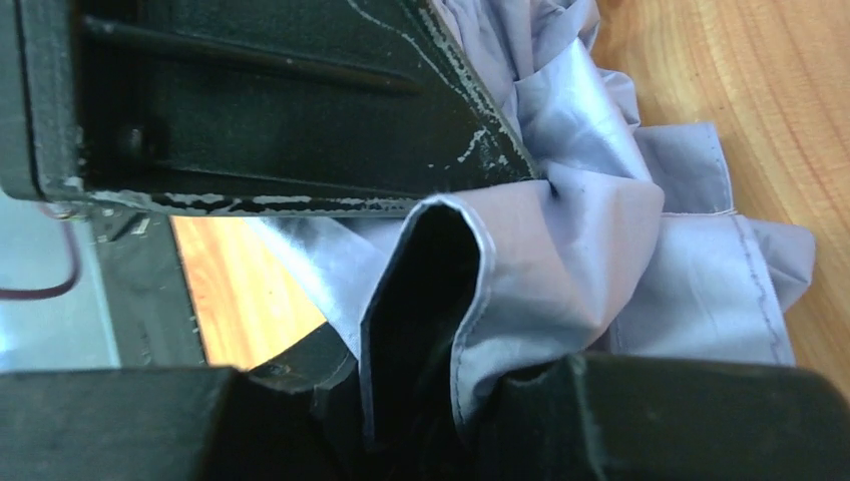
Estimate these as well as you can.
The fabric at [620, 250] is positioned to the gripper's right.
